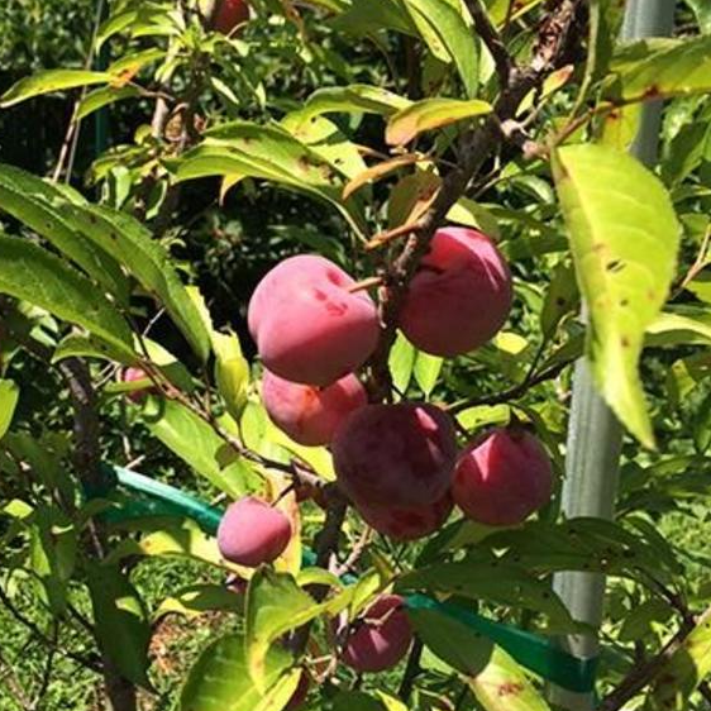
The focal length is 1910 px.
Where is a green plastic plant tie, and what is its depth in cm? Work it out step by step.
Location: (496, 631)
Opposite edges: (86, 491), (591, 677)
Size in the image = √((591 - 86)² + (677 - 491)²) = 538 px
Actual size ≈ 23.7 cm
Distance from the camera = focal length · actual size / size in the image = 1910 · 23.7 / 538 = 84.1 cm
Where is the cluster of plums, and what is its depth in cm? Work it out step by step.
Location: (385, 435)
Opposite edges: (381, 667), (438, 230)
Size in the image = √((438 - 381)² + (667 - 230)²) = 441 px
Actual size ≈ 15.8 cm
Distance from the camera = focal length · actual size / size in the image = 1910 · 15.8 / 441 = 68.4 cm
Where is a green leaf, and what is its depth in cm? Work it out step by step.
Location: (616, 263)
Opposite edges: (606, 147), (647, 445)
Size in the image = √((647 - 606)² + (445 - 147)²) = 301 px
Actual size ≈ 8.1 cm
Distance from the camera = focal length · actual size / size in the image = 1910 · 8.1 / 301 = 51.4 cm
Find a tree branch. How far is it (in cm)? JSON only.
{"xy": [477, 154], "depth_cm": 63.8}
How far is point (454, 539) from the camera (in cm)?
79.5
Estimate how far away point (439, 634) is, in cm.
74.5
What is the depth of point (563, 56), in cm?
63.5
